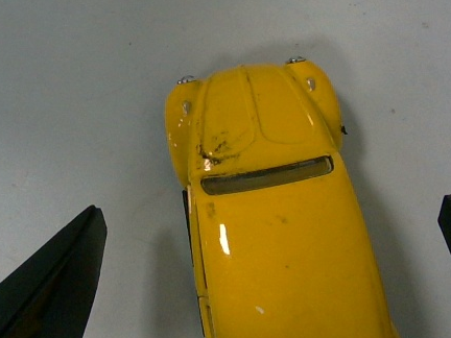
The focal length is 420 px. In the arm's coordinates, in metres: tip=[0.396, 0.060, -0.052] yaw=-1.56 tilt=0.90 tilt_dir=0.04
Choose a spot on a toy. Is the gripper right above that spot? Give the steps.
Toy: pixel (278, 214)
Going straight down, the gripper lands at: (253, 208)
Offset right in the image ≈ 0.005 m
Offset up in the image ≈ -0.002 m
Image right, in the arm's axes = (cos(yaw), sin(yaw)) = (cos(-1.56), sin(-1.56)) = (0.011, -1.000)
Image up, in the arm's axes = (-sin(yaw), cos(yaw)) = (1.000, 0.011)
Move = offset right × image right + offset up × image up = 0.005 × (0.011, -1.000) + (-0.002) × (1.000, 0.011) = (-0.002, -0.005) m
Target = tip + move = (0.396, 0.060) + (-0.002, -0.005) = (0.394, 0.055) m
Distance to move = √((-0.002)² + (-0.005)²) = 0.005 m
Lined up (within 0.02 m)? 0.005 < 0.02, so yes
